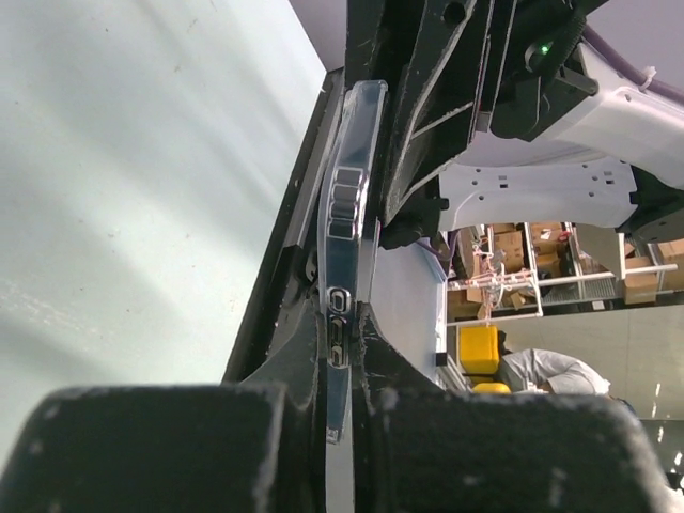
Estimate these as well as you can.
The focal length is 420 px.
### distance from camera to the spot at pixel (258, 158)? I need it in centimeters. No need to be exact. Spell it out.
forty-three centimetres

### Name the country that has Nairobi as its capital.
Kenya

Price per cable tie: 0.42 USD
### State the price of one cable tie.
0.42 USD

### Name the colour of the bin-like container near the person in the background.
It is yellow.

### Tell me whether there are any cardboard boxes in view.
Yes, on the shelves.

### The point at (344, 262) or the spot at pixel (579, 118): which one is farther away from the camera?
the spot at pixel (579, 118)

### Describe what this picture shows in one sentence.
A dark gripper holds a slim object with a clear, shiny edge beside a pale surface, with white and black robot arm parts, shelves of cardboard boxes and a person in the background.

